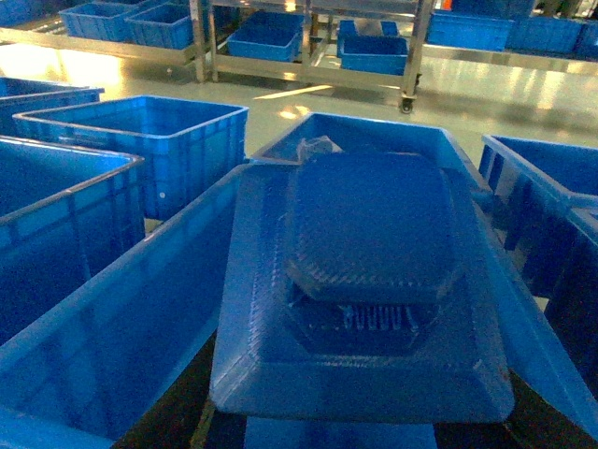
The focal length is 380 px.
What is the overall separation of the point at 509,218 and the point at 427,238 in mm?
718

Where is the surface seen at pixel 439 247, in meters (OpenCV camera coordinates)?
(0.022, 0.003, 0.064)

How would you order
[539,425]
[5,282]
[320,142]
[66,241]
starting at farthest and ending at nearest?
1. [320,142]
2. [66,241]
3. [5,282]
4. [539,425]

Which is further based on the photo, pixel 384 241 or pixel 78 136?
pixel 78 136

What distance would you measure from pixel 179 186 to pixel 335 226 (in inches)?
26.95

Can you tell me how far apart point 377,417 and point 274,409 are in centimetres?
1.7

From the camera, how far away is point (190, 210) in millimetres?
390

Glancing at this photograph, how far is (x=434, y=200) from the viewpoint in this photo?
0.231 feet

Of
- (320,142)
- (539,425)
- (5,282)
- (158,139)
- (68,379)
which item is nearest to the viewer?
(539,425)

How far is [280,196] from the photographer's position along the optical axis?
7.0 centimetres

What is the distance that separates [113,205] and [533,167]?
2.105 ft

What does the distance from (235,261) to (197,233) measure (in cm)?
34.6

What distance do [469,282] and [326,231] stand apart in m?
0.026

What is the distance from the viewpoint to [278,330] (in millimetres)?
60

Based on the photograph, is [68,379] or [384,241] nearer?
[384,241]

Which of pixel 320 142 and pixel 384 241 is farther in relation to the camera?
pixel 320 142

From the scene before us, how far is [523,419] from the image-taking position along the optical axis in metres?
0.061

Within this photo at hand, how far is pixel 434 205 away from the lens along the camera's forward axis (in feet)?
0.229

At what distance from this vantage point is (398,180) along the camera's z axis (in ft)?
0.241

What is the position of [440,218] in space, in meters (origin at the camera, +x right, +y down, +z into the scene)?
(0.024, -0.002, 0.068)

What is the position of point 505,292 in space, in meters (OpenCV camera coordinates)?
(0.167, 0.051, 0.316)

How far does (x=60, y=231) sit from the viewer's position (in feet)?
1.322

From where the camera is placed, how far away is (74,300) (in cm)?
24.5
